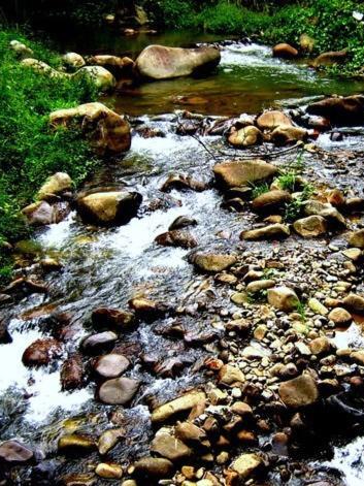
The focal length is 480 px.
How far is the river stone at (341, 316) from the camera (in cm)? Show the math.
Edges: (328, 317), (352, 317)
True span ~ 17.8 cm
Apparent span = 352 - 328 = 24 px
Distance from the camera = focal length * true span / apparent span = 480 * 17.8 / 24 = 356.0 cm
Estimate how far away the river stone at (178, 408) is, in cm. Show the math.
Edges: (150, 419), (205, 394)
True span ~ 35.1 cm
Apparent span = sqrt((205 - 150)**2 + (419 - 394)**2) = 60 px
Distance from the camera = focal length * true span / apparent span = 480 * 35.1 / 60 = 280.8 cm
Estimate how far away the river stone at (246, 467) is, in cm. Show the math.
Edges: (239, 477), (260, 457)
True span ~ 15.2 cm
Apparent span = sqrt((260 - 239)**2 + (477 - 457)**2) = 29 px
Distance from the camera = focal length * true span / apparent span = 480 * 15.2 / 29 = 251.6 cm
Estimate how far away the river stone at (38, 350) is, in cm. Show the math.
Edges: (54, 338), (26, 366)
True span ~ 26.7 cm
Apparent span = sqrt((54 - 26)**2 + (366 - 338)**2) = 40 px
Distance from the camera = focal length * true span / apparent span = 480 * 26.7 / 40 = 320.4 cm
